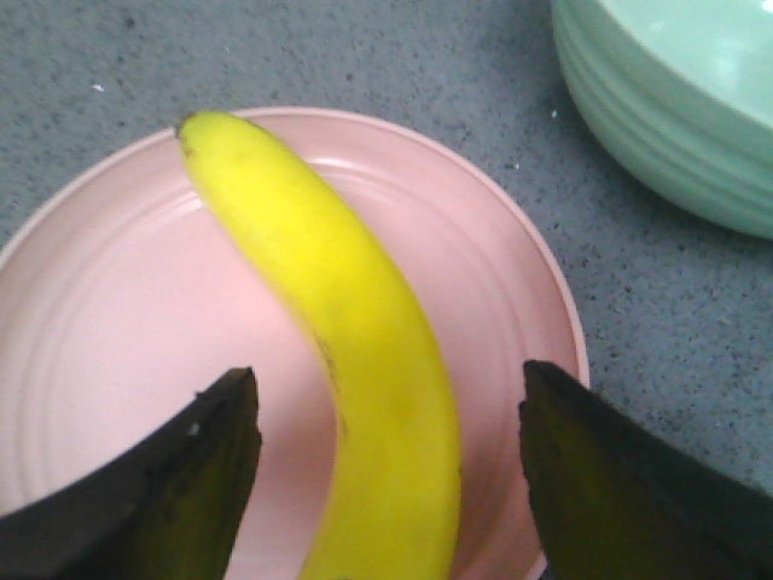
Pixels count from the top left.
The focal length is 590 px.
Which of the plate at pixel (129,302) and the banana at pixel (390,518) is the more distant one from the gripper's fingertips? the plate
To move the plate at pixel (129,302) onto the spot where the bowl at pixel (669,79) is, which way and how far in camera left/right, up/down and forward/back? 16.9 cm to the right, then 6.3 cm up, then 5.8 cm back
